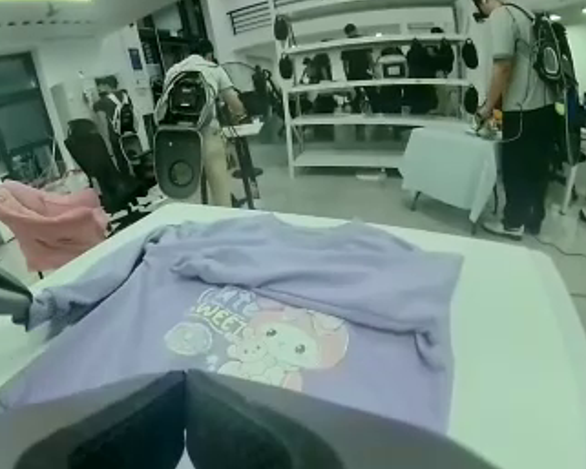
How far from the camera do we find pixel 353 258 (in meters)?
0.41

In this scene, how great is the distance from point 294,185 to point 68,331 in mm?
2952

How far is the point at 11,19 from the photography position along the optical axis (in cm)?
173.4

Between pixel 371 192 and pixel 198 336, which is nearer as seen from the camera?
pixel 198 336

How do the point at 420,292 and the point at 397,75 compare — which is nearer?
the point at 420,292

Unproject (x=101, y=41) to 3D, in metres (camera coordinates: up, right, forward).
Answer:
(3.563, -3.050, 3.445)

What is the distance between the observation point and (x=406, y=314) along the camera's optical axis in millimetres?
308

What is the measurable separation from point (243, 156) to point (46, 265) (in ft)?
5.71

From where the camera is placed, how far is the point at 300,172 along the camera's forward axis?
3505mm

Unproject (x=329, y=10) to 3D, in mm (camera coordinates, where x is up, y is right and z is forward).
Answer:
(2344, 564, 2608)

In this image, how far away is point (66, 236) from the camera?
1.23m

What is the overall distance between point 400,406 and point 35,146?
4.93 metres

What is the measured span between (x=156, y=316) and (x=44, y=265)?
1.58 m

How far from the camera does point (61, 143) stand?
3.16m

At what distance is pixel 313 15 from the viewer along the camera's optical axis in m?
2.74

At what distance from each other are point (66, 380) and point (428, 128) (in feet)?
8.22

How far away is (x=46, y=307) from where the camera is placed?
0.24 metres

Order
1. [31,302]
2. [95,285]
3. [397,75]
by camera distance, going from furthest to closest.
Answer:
[397,75]
[95,285]
[31,302]

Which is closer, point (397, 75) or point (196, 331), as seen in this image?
point (196, 331)

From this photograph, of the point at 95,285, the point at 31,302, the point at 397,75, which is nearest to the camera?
the point at 31,302

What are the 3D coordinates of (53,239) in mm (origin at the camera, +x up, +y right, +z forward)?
(-30, -1359, 1184)

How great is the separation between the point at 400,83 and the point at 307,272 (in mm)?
2969

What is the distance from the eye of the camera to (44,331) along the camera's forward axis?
0.26m
